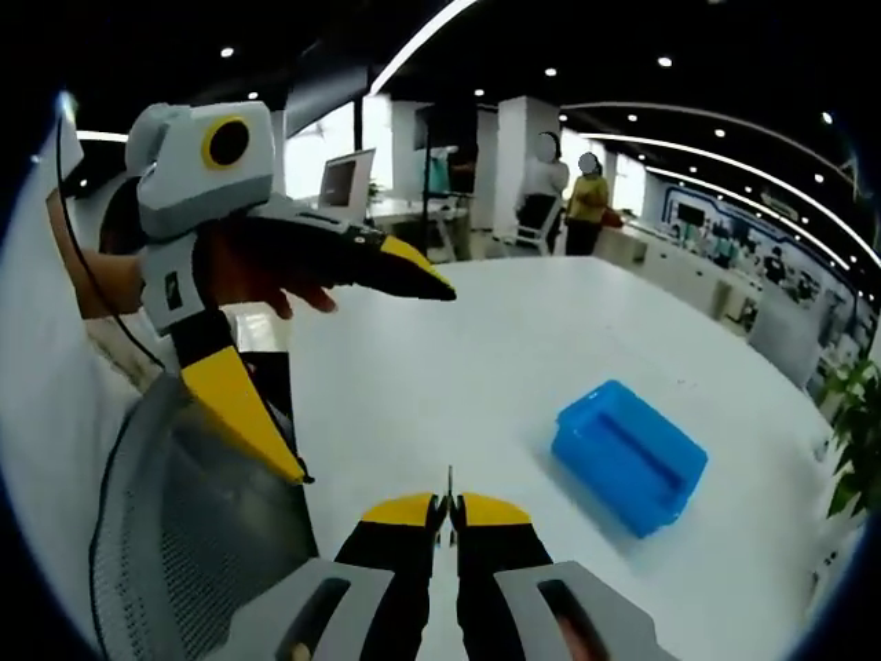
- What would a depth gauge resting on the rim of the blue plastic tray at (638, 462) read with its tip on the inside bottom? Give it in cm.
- 4.7 centimeters
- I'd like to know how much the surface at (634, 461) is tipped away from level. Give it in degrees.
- 2 deg
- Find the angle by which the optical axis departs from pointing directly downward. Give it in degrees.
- 60 deg
